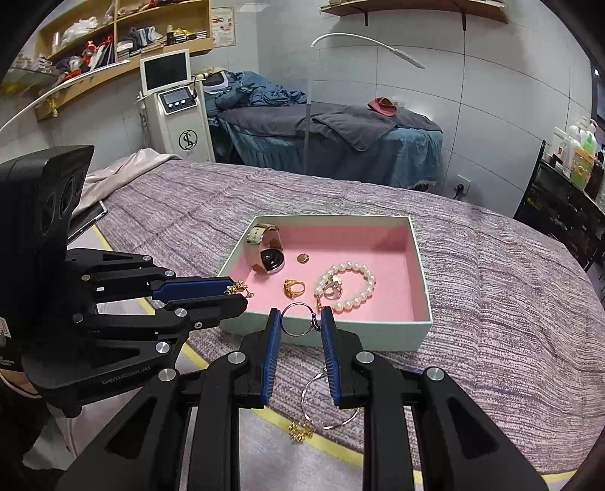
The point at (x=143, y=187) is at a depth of 52 cm.
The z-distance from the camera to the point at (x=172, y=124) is 108 cm.
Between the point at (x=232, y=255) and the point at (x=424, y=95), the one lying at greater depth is the point at (x=424, y=95).
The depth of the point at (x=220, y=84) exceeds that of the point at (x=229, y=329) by 143 cm.
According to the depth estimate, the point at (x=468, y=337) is 17 cm from the camera.
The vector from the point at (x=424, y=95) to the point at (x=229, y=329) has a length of 143 cm.
